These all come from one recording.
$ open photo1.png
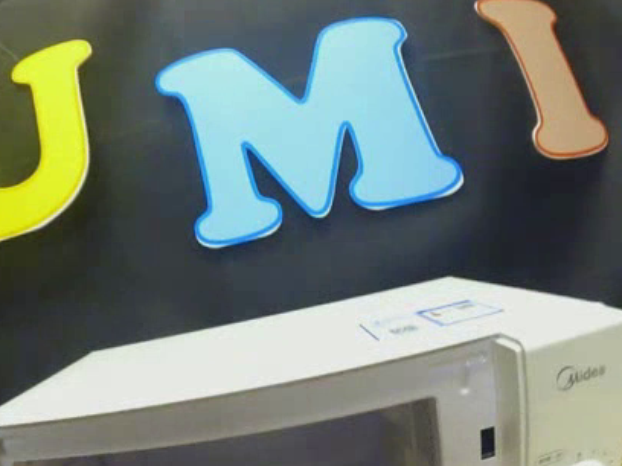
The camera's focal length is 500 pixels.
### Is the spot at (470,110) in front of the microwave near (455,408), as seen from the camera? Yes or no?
No.

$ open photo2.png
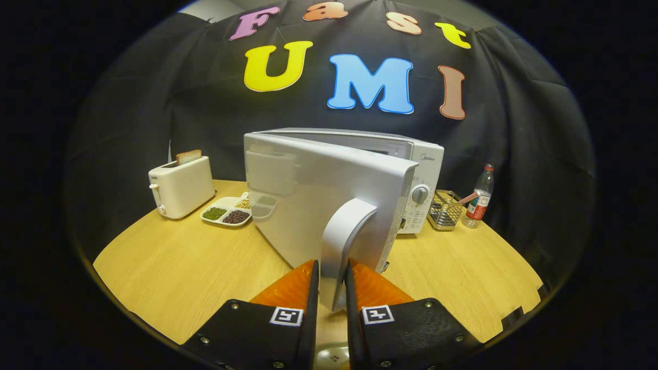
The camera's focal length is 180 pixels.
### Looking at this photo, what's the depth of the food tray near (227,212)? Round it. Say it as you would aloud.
Forty-five centimetres.

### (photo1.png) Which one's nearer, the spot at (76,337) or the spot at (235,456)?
The spot at (235,456).

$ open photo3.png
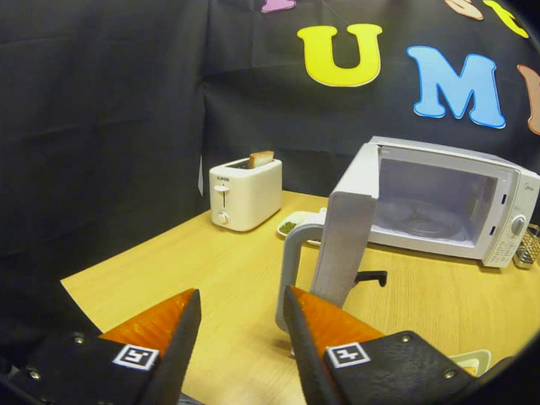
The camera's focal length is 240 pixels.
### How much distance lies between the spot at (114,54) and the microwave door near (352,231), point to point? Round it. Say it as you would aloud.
Eighty-five centimetres.

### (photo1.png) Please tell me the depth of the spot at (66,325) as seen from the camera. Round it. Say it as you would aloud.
Fifty-eight centimetres.

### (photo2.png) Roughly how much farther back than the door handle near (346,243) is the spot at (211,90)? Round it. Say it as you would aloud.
Fifty centimetres.

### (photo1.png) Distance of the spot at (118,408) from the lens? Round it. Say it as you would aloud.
Twenty centimetres.

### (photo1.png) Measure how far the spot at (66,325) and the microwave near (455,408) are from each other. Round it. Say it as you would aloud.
Fifty-four centimetres.

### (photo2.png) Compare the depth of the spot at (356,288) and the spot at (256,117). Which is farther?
The spot at (256,117).

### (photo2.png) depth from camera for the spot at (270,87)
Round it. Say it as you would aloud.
Sixty-three centimetres.

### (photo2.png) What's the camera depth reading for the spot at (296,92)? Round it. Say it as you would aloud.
Sixty-four centimetres.

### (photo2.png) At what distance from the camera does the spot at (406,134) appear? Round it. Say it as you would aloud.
Sixty-six centimetres.

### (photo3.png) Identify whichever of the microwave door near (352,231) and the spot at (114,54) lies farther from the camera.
The spot at (114,54).

